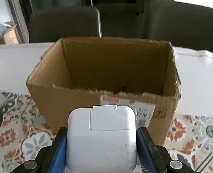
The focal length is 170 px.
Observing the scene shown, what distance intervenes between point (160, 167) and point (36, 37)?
0.808m

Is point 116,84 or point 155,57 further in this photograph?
point 116,84

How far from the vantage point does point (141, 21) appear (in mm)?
1607

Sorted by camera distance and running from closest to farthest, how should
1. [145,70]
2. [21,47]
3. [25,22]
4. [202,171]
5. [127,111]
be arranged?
[127,111] → [202,171] → [145,70] → [21,47] → [25,22]

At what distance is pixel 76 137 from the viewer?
0.098 m

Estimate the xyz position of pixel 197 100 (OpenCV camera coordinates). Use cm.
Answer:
(22.8, 3.4, 39.5)

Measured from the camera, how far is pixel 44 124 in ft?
1.260

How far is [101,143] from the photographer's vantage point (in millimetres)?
95

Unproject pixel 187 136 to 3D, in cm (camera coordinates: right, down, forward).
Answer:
(17.0, 10.5, 32.6)

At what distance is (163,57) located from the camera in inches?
12.96

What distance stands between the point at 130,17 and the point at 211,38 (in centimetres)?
210.8

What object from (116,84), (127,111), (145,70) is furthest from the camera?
(116,84)

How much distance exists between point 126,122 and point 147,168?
0.029 meters

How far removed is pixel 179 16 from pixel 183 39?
102mm

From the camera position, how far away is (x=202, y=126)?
0.338 metres

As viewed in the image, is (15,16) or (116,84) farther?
(15,16)

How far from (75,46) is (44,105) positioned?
0.482ft

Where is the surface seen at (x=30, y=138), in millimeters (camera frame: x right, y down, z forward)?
(-170, 117, 354)

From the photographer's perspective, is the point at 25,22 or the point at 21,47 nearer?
the point at 21,47

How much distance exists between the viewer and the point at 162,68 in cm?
34.7

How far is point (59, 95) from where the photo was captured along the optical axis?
0.829 ft

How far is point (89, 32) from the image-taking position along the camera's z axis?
672mm

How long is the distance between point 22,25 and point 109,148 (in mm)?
1957
